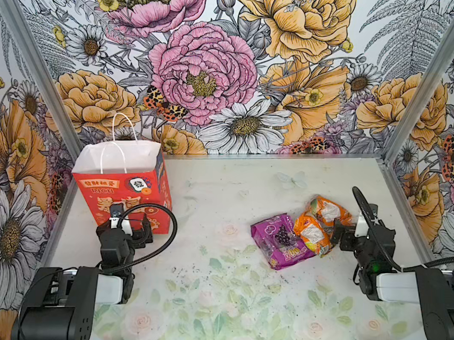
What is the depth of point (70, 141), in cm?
119.1
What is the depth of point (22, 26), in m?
0.872
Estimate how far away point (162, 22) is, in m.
0.897
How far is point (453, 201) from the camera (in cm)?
94.5
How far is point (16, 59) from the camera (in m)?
0.897
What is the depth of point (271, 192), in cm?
113.6
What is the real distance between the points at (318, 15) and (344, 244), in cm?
63.1
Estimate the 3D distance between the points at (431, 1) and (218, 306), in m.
0.995
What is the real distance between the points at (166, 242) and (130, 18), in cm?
62.4
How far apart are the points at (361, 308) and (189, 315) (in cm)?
46.8
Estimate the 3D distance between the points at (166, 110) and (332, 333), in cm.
85.0
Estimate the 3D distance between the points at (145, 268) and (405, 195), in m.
0.945
